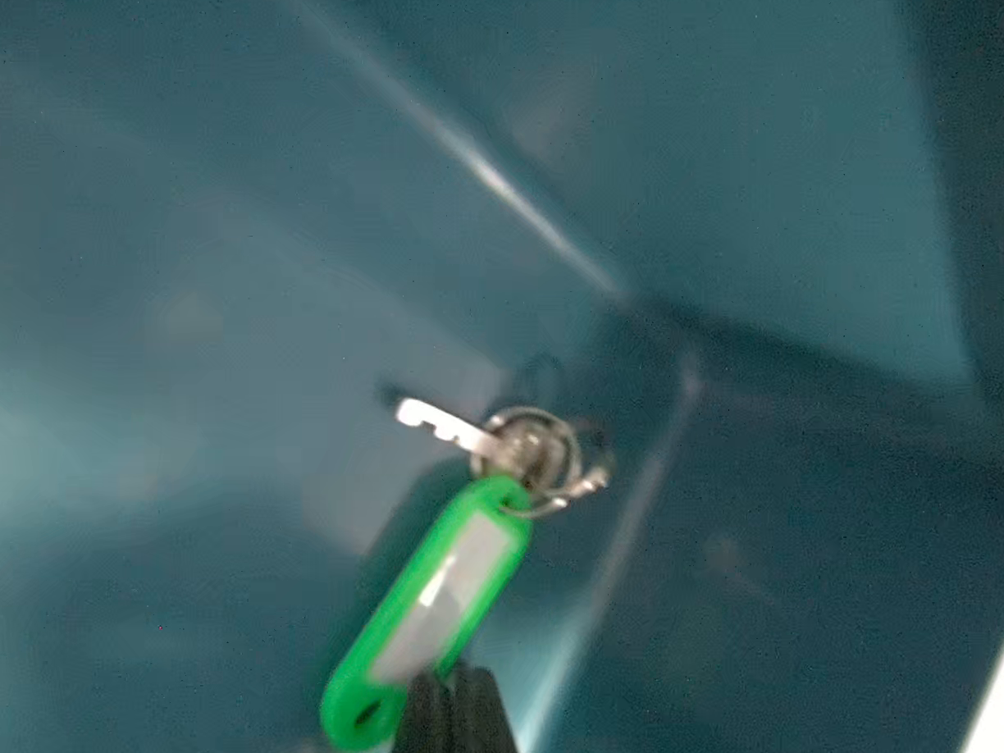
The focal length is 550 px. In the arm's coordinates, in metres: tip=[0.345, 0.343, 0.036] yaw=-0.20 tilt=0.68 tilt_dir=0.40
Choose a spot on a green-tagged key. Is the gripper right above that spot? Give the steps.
Green-tagged key: pixel (421, 604)
Where the gripper would land: (395, 675)
Offset right in the picture ≈ 0.006 m
Offset up in the picture ≈ 0.012 m
Picture right, in the arm's axes = (cos(yaw), sin(yaw)) = (cos(-0.20), sin(-0.20)) = (0.980, -0.199)
Picture up, in the arm's axes = (-sin(yaw), cos(yaw)) = (0.199, 0.980)
Move = offset right · picture right + offset up · picture up = 0.006 · (0.980, -0.199) + 0.012 · (0.199, 0.980) = (0.008, 0.011) m
Target = tip + move = (0.345, 0.343) + (0.008, 0.011) = (0.353, 0.354) m
Length of the move = √(0.008² + 0.011²) = 0.014 m
Lined up (within 0.02 m)? 0.014 < 0.02, so yes
